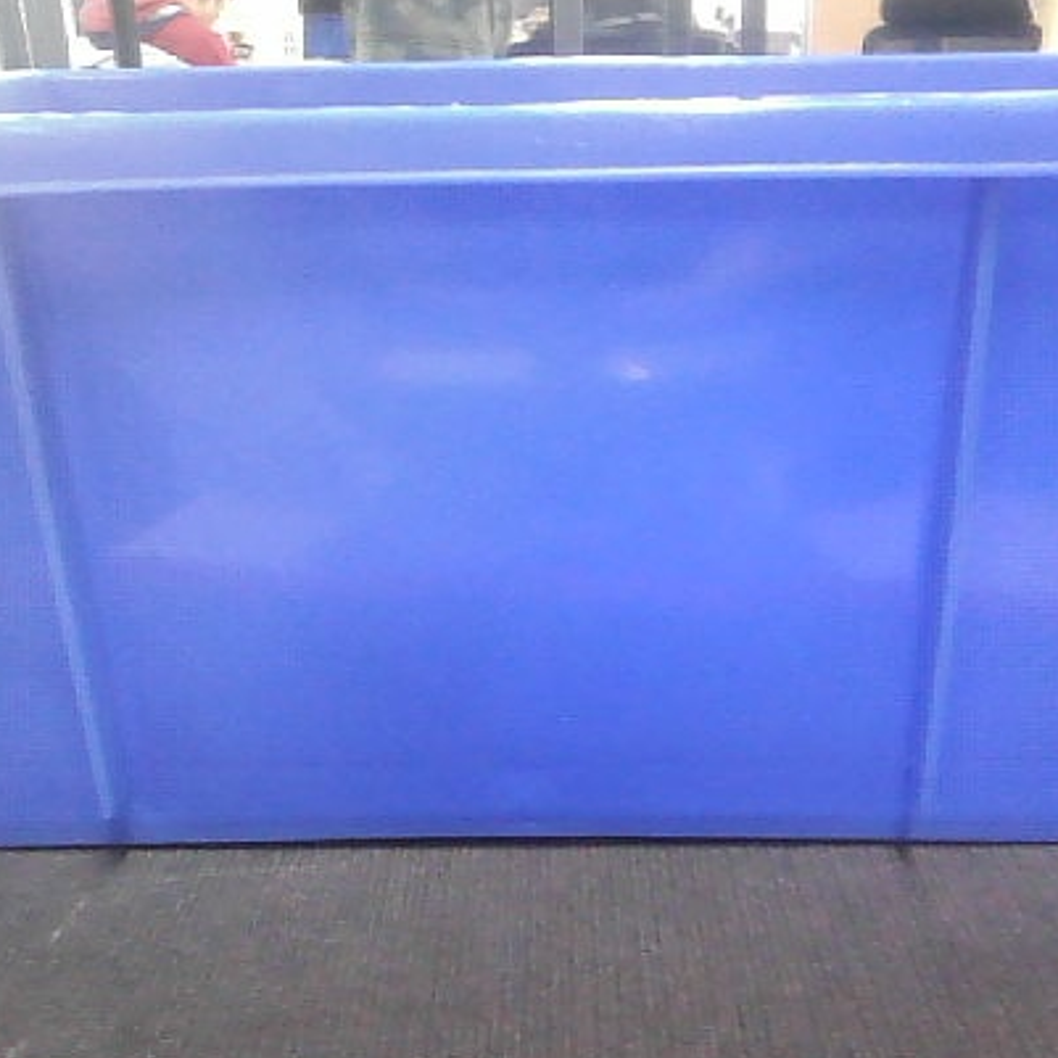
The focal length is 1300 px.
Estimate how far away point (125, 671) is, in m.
0.302
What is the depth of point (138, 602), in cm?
29.5
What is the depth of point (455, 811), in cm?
31.8
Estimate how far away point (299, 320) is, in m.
0.265
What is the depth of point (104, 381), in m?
0.274
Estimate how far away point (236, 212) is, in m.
0.258
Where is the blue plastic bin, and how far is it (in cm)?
(779, 447), 27.4 cm
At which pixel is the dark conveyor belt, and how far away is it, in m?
(368, 1043), 0.262 m
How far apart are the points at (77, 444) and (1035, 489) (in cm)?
20.7
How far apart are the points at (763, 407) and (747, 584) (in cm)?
4.0
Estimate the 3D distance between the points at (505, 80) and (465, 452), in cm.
34.0
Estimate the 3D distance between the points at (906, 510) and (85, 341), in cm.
17.7
